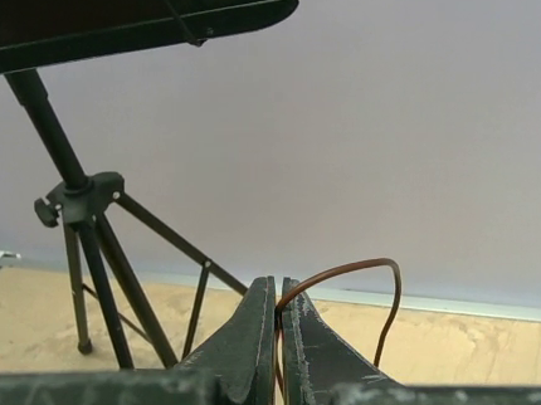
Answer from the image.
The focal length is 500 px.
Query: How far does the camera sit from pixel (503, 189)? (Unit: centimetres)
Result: approx. 53.8 centimetres
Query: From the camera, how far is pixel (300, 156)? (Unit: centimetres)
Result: approx. 58.9 centimetres
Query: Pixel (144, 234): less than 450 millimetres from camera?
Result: no
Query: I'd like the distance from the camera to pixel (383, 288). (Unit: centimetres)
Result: approx. 66.5 centimetres
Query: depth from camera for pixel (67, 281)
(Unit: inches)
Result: approx. 31.1 inches
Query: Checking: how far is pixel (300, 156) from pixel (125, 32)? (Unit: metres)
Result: approx. 0.317 metres
